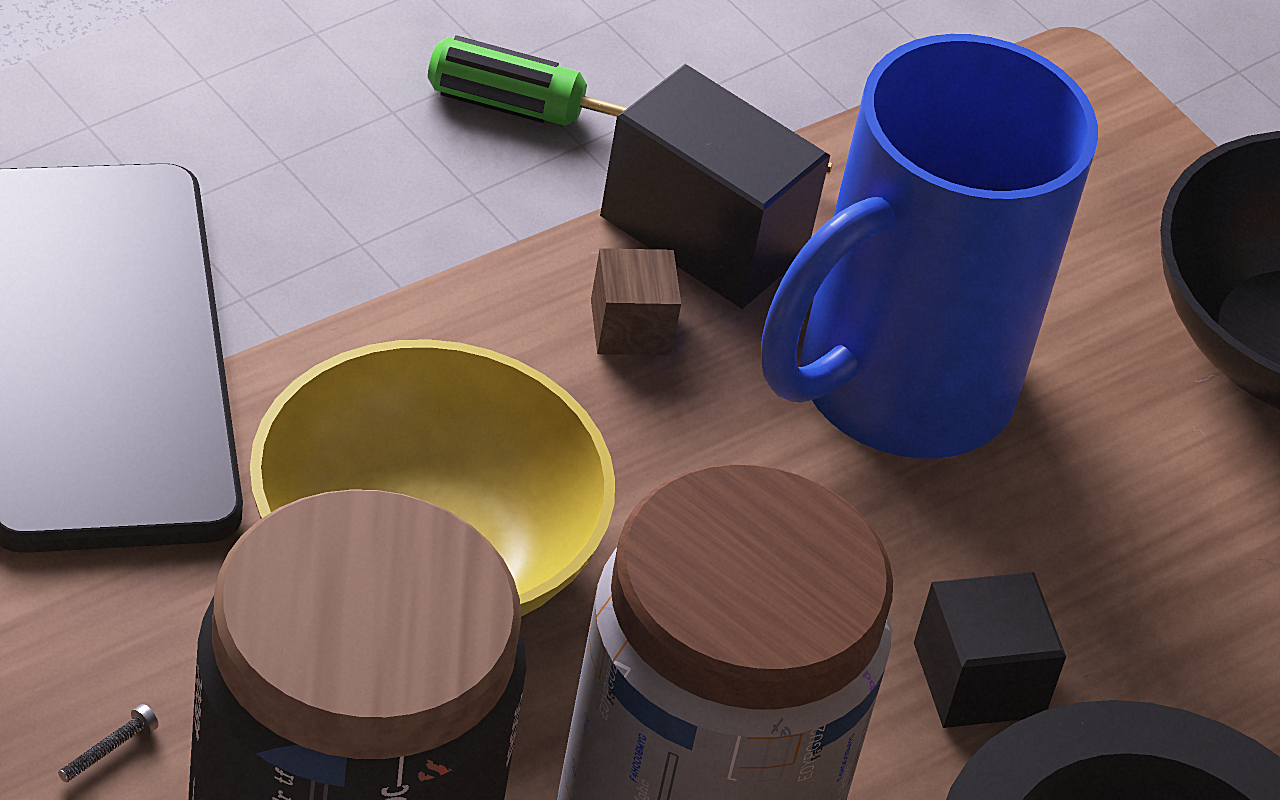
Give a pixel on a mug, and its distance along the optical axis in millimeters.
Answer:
[936, 248], 966 millimeters

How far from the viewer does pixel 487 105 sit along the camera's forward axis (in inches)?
43.27

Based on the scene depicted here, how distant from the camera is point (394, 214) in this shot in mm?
1067

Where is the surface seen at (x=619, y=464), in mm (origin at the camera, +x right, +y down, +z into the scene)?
(-6, 18, 1011)

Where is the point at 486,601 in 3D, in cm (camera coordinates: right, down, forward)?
(-3.5, 4.6, 81.7)

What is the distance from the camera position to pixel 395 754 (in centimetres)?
79.9

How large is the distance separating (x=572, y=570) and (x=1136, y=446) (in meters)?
0.20

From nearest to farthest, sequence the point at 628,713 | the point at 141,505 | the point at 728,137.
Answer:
the point at 628,713 → the point at 141,505 → the point at 728,137

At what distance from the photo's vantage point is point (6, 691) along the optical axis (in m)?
0.93

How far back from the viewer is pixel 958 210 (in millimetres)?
954

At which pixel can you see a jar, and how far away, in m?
(358, 657), 0.801 m

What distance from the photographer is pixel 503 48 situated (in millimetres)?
1097

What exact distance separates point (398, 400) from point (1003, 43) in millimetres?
197

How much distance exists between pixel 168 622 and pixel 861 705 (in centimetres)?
20.8

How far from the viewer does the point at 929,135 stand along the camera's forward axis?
40.07 inches

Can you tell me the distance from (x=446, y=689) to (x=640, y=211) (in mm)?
295

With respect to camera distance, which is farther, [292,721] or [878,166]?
[878,166]

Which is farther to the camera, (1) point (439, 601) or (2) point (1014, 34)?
(2) point (1014, 34)

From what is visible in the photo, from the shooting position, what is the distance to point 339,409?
3.240 feet
